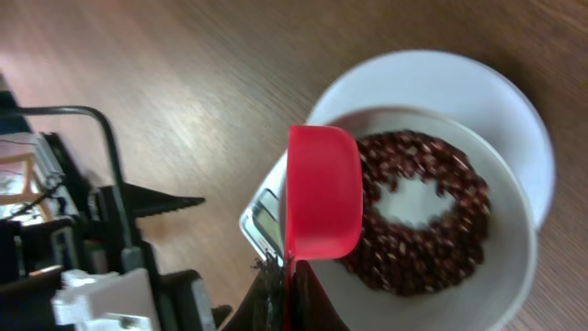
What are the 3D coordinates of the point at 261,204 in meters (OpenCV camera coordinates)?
(-0.027, 0.035, 0.264)

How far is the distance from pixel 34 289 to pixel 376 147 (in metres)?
0.205

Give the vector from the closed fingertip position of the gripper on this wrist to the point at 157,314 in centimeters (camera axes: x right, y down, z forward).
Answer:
(-6.0, 3.2, 3.8)

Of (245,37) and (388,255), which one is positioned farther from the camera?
(245,37)

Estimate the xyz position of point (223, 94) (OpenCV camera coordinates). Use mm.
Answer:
(-69, -72, 303)

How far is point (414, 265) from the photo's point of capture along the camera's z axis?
0.545ft

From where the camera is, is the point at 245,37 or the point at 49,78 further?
the point at 49,78

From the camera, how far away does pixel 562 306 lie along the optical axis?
0.176m

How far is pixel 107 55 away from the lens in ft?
1.347

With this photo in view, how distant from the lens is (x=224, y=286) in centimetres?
32.5

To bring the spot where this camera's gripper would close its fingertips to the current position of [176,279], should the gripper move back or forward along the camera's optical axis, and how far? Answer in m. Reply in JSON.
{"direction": "forward", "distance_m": 0.049}

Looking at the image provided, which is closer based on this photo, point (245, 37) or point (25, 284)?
point (25, 284)

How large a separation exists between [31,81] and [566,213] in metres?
0.766

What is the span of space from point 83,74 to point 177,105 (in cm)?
22.6

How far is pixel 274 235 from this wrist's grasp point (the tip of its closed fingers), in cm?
16.9

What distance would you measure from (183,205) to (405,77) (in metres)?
0.184

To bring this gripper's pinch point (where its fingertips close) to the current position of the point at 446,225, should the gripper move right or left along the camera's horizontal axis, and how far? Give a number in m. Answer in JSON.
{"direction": "right", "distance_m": 0.083}

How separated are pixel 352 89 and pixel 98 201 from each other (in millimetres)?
178

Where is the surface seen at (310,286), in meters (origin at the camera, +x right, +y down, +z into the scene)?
(0.005, 0.030, 0.073)

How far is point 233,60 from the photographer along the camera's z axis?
29.3 centimetres

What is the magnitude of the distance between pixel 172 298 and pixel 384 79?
0.546 ft

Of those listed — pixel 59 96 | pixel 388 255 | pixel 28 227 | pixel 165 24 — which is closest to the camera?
pixel 388 255

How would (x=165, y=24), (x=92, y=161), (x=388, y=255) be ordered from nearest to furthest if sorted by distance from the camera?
1. (x=388, y=255)
2. (x=165, y=24)
3. (x=92, y=161)

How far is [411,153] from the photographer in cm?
16.5

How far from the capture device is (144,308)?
0.131 metres

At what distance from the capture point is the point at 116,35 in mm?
395

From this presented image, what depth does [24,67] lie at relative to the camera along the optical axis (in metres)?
0.561
